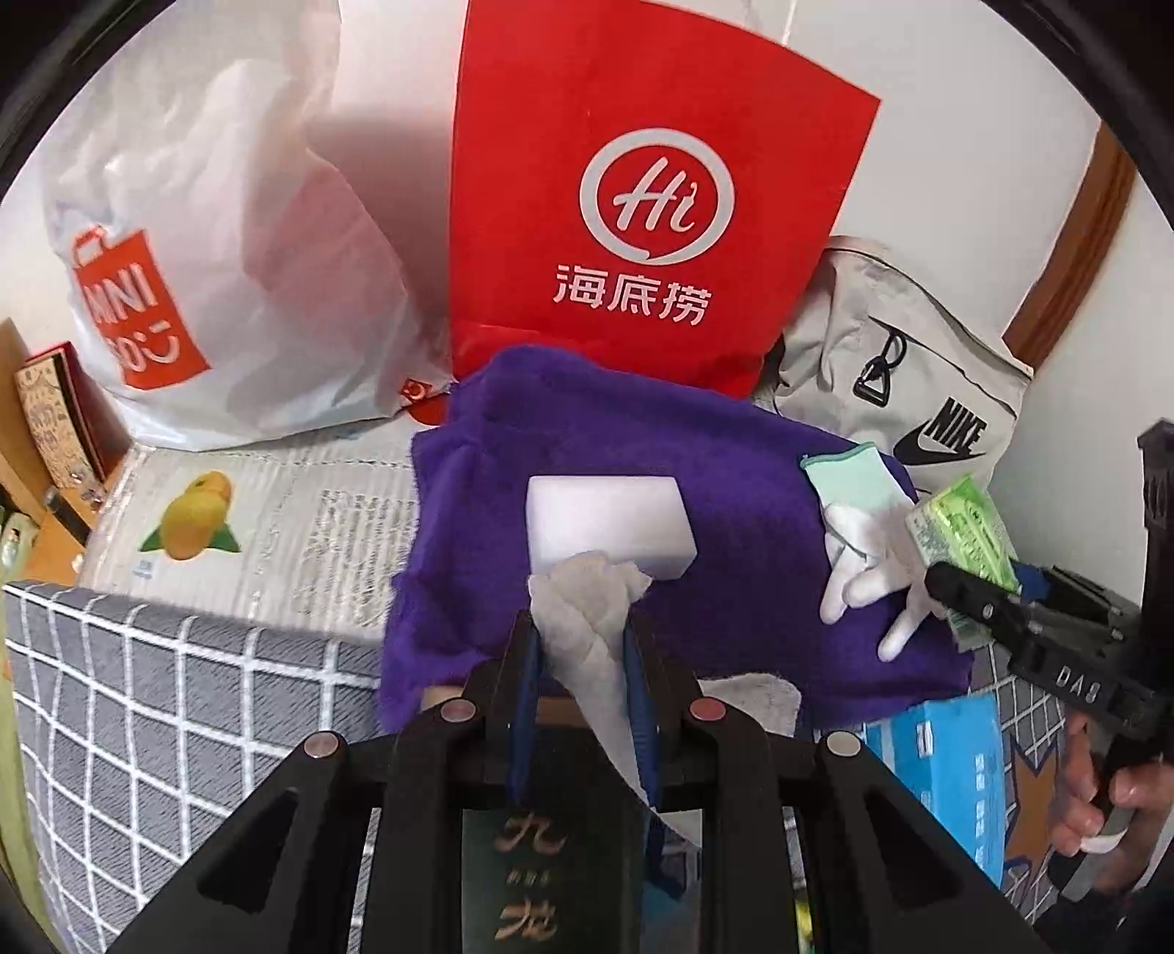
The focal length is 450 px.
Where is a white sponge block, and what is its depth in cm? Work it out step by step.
Position in the image: (625, 518)
Opposite edges: (527, 528), (690, 528)
Apparent size = 690 - 527 = 163 px
True size ~ 8.3 cm
Distance from the camera = focal length * true size / apparent size = 450 * 8.3 / 163 = 22.9 cm
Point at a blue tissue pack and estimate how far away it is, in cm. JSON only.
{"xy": [935, 740], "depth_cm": 15.6}
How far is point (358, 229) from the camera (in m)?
0.187
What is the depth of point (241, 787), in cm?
13.4
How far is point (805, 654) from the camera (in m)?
0.229
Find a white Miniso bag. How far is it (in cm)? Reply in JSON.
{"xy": [242, 303], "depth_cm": 14.3}
